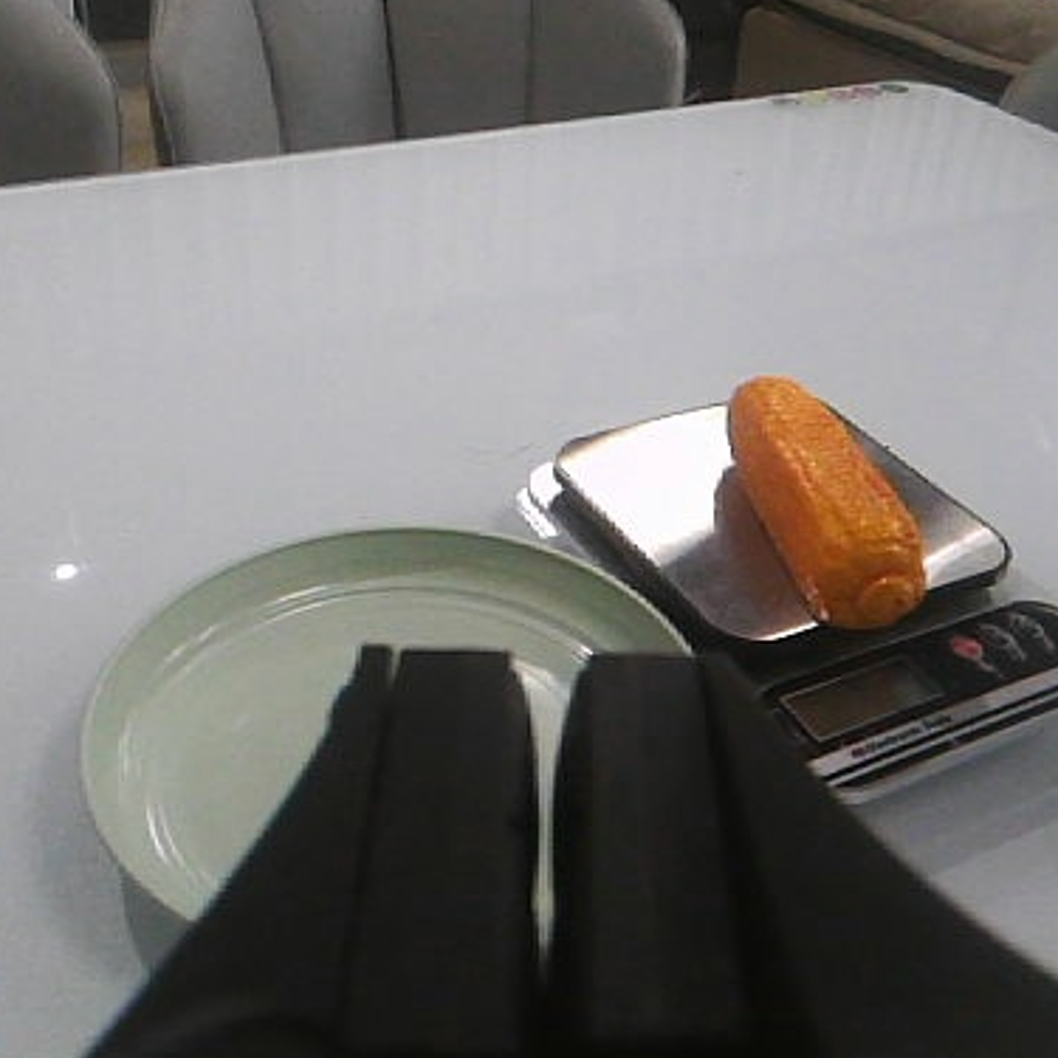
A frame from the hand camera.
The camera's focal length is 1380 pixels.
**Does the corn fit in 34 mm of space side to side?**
no

